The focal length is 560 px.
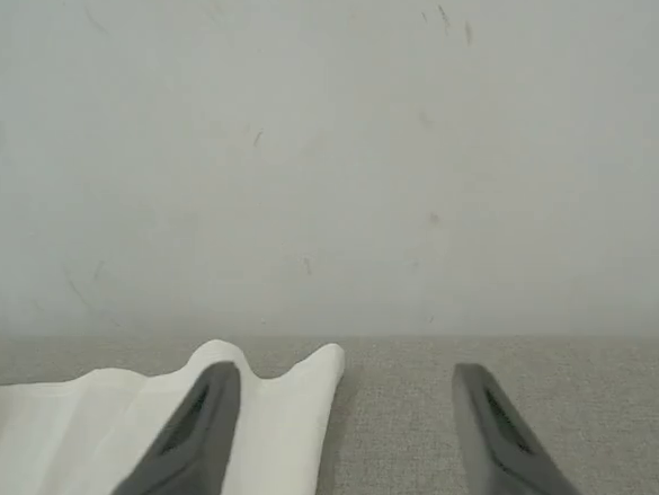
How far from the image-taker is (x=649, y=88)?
0.444m

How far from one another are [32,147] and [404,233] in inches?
14.35

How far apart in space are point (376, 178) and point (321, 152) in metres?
0.054

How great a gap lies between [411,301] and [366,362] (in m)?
0.184

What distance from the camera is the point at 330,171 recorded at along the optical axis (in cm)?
51.2

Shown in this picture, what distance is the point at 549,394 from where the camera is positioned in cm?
33.1

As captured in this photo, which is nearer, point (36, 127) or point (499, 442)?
point (499, 442)

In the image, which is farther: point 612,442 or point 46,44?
point 46,44

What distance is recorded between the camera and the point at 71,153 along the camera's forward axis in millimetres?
546

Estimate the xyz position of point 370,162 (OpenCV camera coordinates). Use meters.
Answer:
(0.036, -0.074, 0.503)

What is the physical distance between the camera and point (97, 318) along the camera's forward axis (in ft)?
2.044

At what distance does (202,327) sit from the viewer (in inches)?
23.85

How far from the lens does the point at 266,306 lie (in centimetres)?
58.3

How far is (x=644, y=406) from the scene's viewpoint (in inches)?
12.37

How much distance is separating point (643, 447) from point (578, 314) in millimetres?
264

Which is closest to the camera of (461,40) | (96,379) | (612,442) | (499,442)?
(499,442)

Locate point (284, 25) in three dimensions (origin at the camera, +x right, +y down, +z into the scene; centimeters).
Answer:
(-3.6, -17.8, 47.0)

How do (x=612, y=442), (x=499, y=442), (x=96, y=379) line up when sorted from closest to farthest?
(x=499, y=442)
(x=612, y=442)
(x=96, y=379)

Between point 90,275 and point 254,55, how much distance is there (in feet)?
0.964

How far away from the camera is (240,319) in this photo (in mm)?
594

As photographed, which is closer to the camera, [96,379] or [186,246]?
[96,379]

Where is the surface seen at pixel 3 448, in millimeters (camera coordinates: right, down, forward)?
(-192, 118, 320)

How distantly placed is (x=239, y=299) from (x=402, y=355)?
0.247 meters
